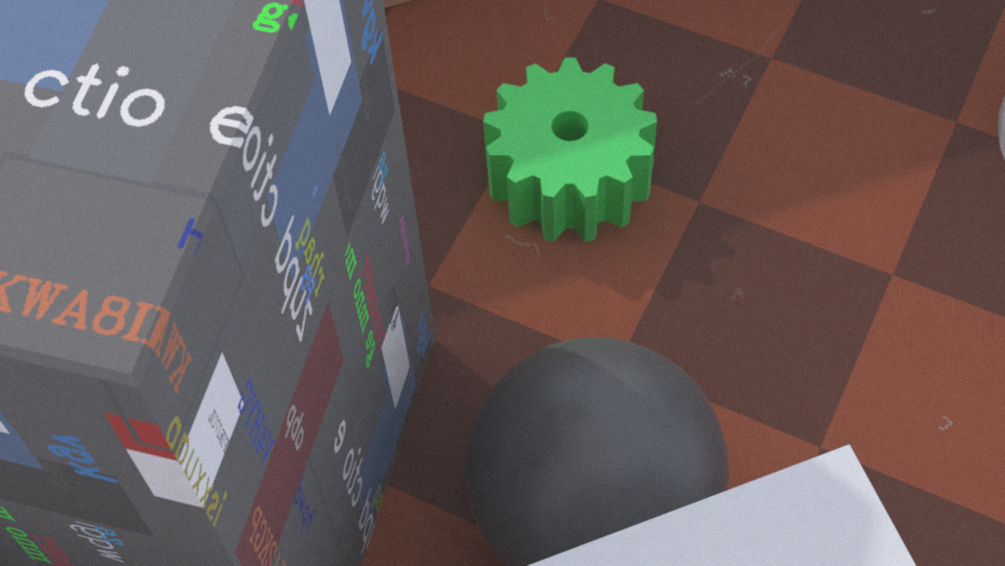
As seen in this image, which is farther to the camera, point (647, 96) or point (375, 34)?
point (647, 96)

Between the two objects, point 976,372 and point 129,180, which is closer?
point 129,180

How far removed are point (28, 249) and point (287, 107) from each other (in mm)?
32

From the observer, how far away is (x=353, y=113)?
0.602 ft

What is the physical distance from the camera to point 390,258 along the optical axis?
21.7 cm

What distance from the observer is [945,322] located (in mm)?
260

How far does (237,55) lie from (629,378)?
8.5 centimetres

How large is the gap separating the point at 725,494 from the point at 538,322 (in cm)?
8.4

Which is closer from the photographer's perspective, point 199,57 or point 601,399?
point 199,57

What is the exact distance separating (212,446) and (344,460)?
0.059 meters

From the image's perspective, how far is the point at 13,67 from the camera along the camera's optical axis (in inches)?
6.01

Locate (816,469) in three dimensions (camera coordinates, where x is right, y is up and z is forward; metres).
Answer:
(0.039, -0.023, 0.185)

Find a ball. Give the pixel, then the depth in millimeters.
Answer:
(588, 447), 208 millimeters

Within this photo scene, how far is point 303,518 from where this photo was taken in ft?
0.654

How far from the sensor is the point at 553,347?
0.224 metres

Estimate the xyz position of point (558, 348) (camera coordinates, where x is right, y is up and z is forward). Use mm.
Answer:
(8, -10, 222)

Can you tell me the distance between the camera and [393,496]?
0.811 ft

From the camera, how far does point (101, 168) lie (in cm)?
14.6
